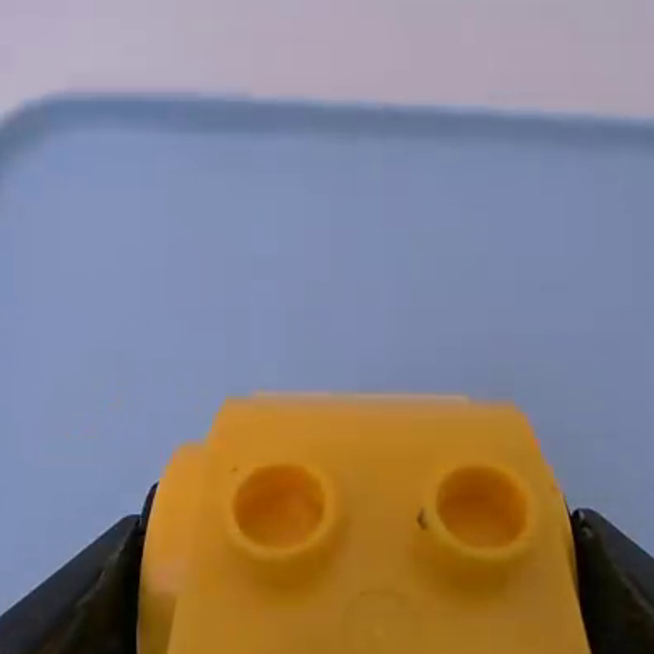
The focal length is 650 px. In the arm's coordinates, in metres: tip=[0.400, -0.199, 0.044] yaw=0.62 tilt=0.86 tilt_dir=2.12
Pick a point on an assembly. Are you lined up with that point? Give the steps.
Assembly: at (377, 556)
Going straight down, the gripper lands at: (363, 551)
Error right in the picture ≈ -0.001 m
Error up in the picture ≈ -0.002 m
Picture right, in the arm's axes = (cos(yaw), sin(yaw)) = (cos(0.62), sin(0.62)) = (0.814, 0.581)
Picture up, in the arm's axes = (-sin(yaw), cos(yaw)) = (-0.581, 0.814)
Move = error right × picture right + error up × picture up = -0.001 × (0.814, 0.581) + (-0.002) × (-0.581, 0.814) = (0.000, -0.002) m
Target = tip + move = (0.400, -0.199) + (0.000, -0.002) = (0.400, -0.201) m
Length of the move = √(0.000² + (-0.002)²) = 0.002 m
Lined up (within 0.02 m)? 0.002 < 0.02, so yes
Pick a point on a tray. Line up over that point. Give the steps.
Tray: at (373, 258)
Going straight down, the gripper lands at: (363, 551)
Error right in the picture ≈ 0.009 m
Error up in the picture ≈ 0.090 m
Picture right, in the arm's axes = (cos(yaw), sin(yaw)) = (cos(0.62), sin(0.62)) = (0.814, 0.581)
Picture up, in the arm's axes = (-sin(yaw), cos(yaw)) = (-0.581, 0.814)
Move = error right × picture right + error up × picture up = 0.009 × (0.814, 0.581) + 0.090 × (-0.581, 0.814) = (-0.045, 0.078) m
Target = tip + move = (0.400, -0.199) + (-0.045, 0.078) = (0.355, -0.121) m
Length of the move = √((-0.045)² + 0.078²) = 0.090 m
Lined up before the move (within 0.02 m)? 0.090 ≥ 0.02, so no
